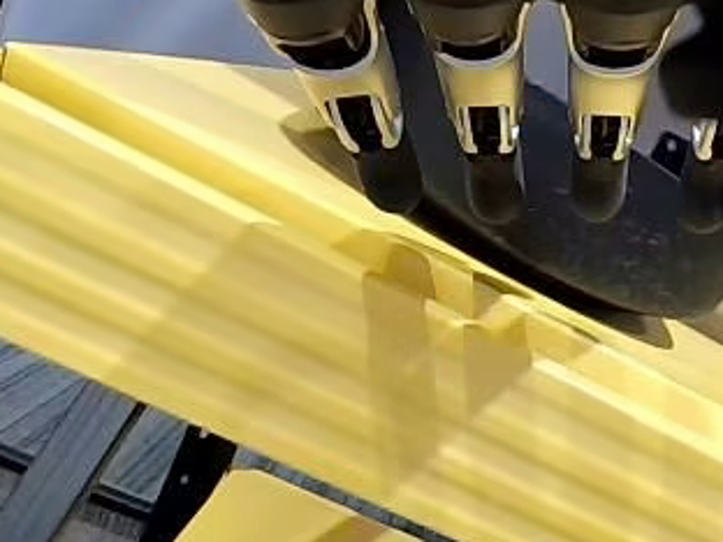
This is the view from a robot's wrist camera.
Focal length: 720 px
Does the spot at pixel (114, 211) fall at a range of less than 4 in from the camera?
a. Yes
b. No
b
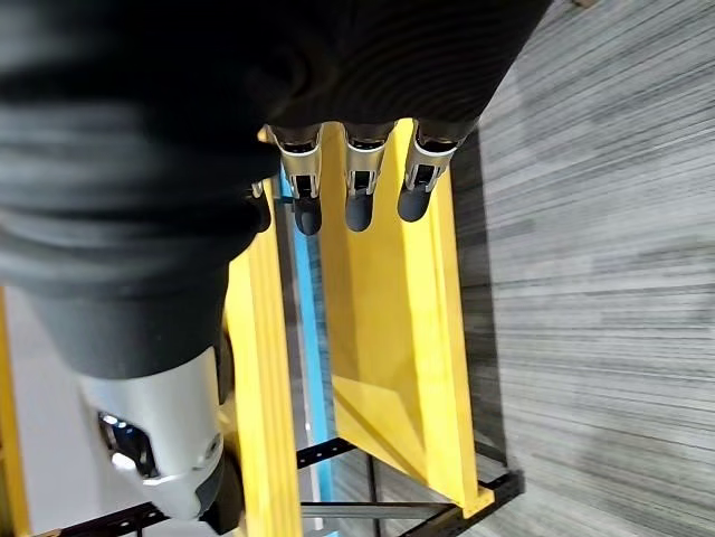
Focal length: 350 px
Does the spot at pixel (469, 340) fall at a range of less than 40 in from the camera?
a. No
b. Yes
b
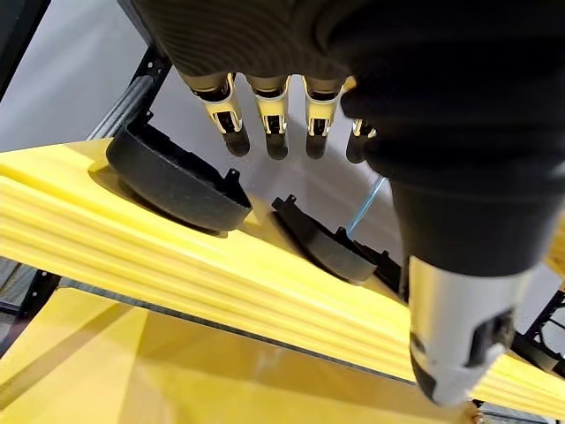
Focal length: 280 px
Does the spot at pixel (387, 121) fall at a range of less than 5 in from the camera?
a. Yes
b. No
a
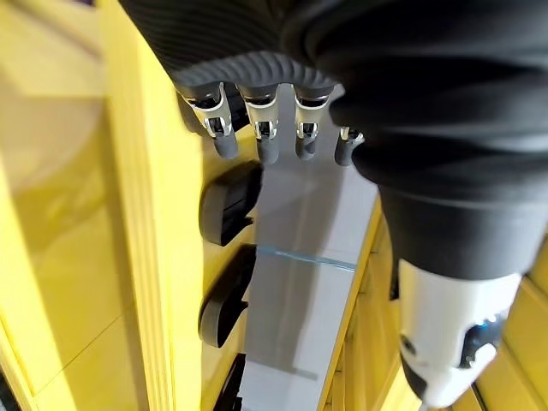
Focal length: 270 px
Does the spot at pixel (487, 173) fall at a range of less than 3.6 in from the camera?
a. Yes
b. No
a
